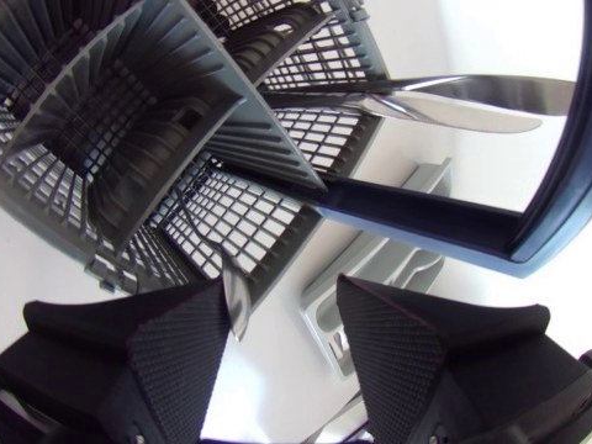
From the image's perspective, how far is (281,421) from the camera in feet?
1.413

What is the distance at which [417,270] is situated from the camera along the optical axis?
0.533 metres

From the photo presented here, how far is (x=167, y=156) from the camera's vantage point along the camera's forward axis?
9.5 centimetres

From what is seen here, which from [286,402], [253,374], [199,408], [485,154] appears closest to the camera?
[199,408]

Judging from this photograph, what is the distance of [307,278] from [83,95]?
293 millimetres

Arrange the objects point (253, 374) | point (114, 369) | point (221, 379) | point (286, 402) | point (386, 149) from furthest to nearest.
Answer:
point (286, 402) → point (386, 149) → point (253, 374) → point (221, 379) → point (114, 369)

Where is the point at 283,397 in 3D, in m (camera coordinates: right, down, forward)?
(-0.020, 0.291, 0.398)

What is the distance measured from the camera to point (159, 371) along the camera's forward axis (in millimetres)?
53

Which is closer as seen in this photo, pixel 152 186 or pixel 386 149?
pixel 152 186

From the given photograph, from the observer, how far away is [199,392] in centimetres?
8.0

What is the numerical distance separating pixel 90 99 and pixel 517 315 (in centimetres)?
22.1

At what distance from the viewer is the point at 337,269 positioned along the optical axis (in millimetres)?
322

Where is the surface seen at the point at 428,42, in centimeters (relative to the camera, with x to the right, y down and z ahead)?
(23.8, -31.4, 38.1)

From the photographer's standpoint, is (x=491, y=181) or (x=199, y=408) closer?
(x=199, y=408)

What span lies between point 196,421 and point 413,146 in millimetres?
461

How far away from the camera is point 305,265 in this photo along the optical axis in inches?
12.67

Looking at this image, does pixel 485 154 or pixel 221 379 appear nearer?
pixel 221 379

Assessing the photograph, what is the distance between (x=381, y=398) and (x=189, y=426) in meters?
0.064

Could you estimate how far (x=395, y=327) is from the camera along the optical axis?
0.240 ft

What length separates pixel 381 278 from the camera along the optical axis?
38.7 centimetres

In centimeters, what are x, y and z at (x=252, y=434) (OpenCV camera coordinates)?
(-7.3, 37.3, 38.1)

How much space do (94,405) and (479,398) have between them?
0.218 ft

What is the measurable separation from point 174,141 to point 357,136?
0.091 meters
